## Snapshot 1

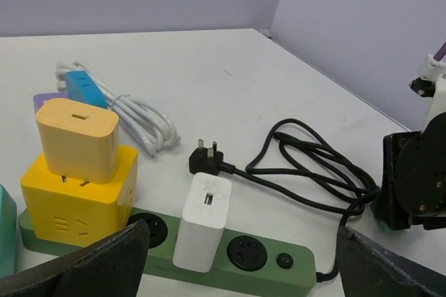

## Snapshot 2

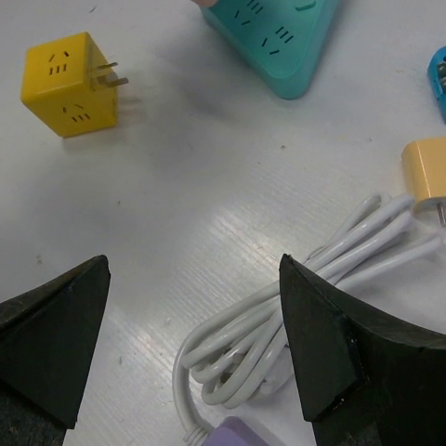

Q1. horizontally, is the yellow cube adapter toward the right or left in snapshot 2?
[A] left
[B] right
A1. A

